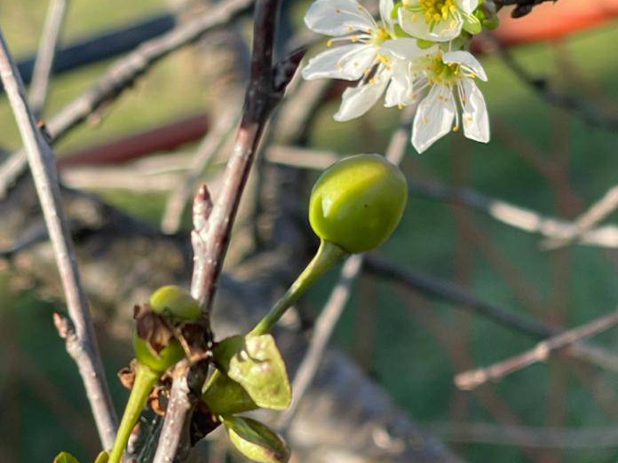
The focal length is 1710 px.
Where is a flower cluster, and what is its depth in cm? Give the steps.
Pixel: (410, 51)
Edges: (306, 23), (485, 73)
Apparent size = √((485 - 306)² + (73 - 23)²) = 186 px
Actual size ≈ 2.9 cm
Depth = focal length · actual size / apparent size = 1710 · 2.9 / 186 = 26.7 cm
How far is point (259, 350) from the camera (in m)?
0.21
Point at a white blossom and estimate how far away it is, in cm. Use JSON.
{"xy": [361, 52], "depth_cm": 28.7}
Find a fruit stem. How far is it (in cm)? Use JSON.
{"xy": [126, 427], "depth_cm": 21.6}
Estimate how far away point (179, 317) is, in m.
0.21
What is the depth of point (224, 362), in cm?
21.8
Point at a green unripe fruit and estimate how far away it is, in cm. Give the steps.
Pixel: (357, 202)
Edges: (320, 238), (396, 166)
Apparent size = √((396 - 320)² + (238 - 166)²) = 105 px
Actual size ≈ 1.4 cm
Depth = focal length · actual size / apparent size = 1710 · 1.4 / 105 = 22.8 cm
